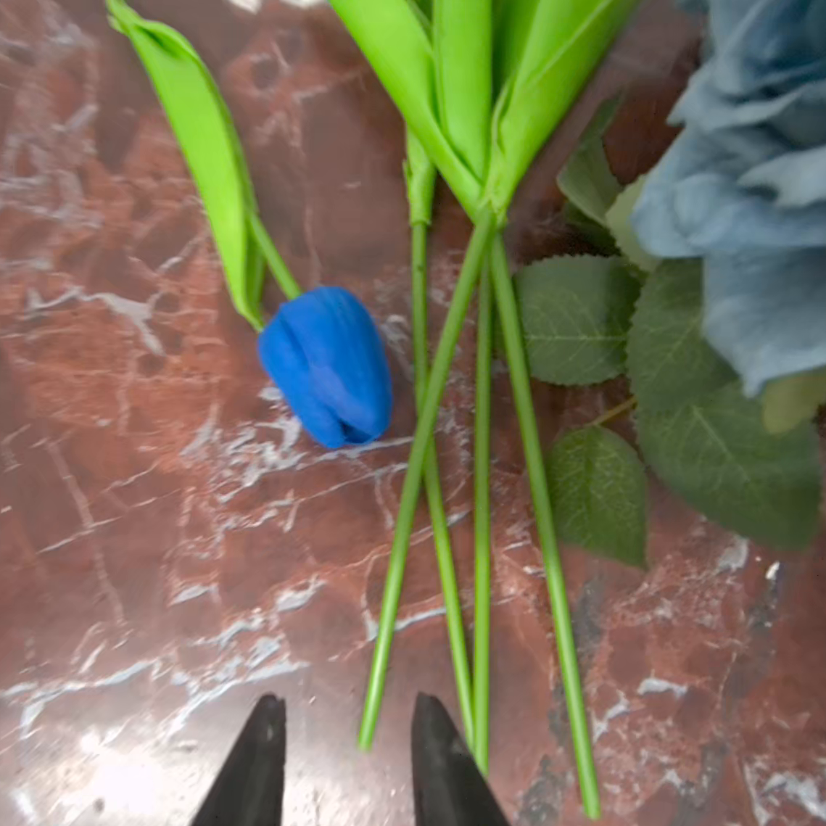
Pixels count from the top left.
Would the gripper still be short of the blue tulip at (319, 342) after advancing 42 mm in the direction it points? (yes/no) yes
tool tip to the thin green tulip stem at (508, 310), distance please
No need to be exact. The thin green tulip stem at (508, 310) is 4 in away.
